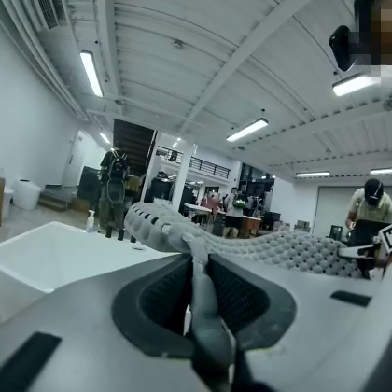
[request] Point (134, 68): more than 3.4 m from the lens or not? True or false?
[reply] false
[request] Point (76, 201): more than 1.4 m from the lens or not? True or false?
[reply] true
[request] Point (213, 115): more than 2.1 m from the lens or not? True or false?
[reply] true
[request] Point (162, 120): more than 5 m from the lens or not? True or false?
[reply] false
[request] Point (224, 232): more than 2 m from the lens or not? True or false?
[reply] true
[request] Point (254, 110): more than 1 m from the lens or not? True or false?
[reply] true
